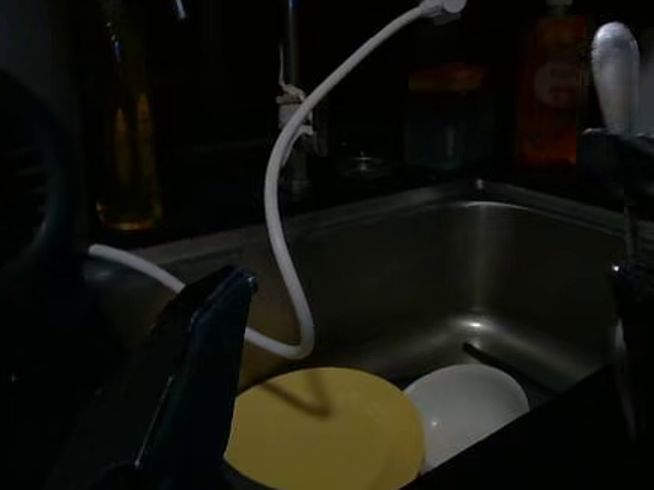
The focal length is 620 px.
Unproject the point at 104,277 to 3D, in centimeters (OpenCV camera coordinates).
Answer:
(-19.4, 2.7, 55.5)

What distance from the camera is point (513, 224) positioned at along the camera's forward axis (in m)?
0.738

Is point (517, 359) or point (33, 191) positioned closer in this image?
point (33, 191)

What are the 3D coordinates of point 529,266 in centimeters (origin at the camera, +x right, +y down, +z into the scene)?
(25.0, 2.6, 73.0)

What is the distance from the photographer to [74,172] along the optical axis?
1.281 feet

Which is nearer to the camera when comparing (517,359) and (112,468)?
(112,468)

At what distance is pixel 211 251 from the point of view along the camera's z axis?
1.996 ft

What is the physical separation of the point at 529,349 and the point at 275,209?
0.404 metres

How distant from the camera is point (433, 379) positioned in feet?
2.066

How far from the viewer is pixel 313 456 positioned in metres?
0.589

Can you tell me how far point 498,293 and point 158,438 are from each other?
2.409 ft

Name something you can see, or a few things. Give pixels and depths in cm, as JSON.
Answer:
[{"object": "yellow plate", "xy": [323, 432], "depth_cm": 60.8}, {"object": "white bowl", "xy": [466, 400], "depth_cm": 60.9}]

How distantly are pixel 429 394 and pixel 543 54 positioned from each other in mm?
443

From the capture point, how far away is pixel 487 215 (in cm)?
75.2

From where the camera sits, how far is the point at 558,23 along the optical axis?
71.9 centimetres

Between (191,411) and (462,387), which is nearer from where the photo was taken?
(191,411)

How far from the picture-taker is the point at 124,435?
0.236 feet

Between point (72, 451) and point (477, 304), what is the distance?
2.442 feet
